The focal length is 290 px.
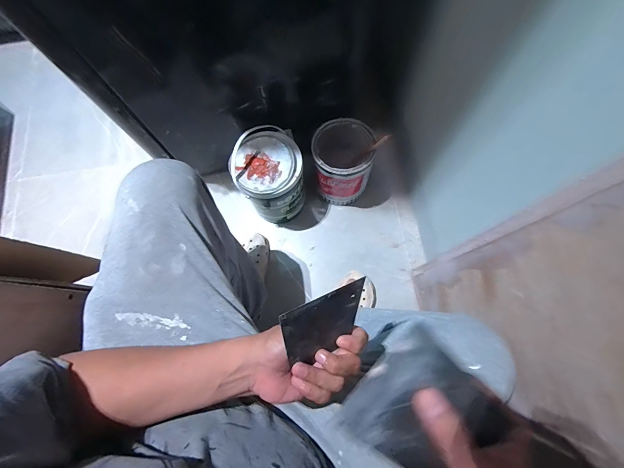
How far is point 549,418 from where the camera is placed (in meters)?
0.365

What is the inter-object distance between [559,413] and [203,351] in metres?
0.417

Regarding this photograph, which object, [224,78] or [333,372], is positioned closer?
[333,372]

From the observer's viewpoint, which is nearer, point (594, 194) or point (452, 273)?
point (594, 194)

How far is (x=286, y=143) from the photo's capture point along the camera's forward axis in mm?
700

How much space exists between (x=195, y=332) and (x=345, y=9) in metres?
0.772

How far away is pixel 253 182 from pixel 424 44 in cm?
56.5

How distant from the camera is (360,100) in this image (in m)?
0.830

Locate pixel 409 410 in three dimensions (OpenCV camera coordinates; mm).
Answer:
(74, 133, 220)

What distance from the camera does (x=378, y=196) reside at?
3.096 feet

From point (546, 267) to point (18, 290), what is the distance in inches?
25.71

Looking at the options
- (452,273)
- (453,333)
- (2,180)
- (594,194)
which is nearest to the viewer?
(594,194)

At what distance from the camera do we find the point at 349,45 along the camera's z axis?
0.746 m

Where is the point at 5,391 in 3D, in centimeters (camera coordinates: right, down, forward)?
(-23.5, 12.0, 22.4)

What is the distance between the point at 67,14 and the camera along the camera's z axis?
422 millimetres

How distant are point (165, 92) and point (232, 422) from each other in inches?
24.78

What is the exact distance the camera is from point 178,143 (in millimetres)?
724

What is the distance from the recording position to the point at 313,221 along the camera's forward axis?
884mm

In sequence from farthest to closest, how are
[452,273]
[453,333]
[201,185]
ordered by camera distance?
[452,273], [201,185], [453,333]

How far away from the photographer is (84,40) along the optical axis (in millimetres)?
464

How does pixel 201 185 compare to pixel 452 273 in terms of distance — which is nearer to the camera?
pixel 201 185

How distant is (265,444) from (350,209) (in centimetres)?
66.9

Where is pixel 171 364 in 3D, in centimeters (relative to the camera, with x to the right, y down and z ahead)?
(-14.4, 13.3, 29.8)
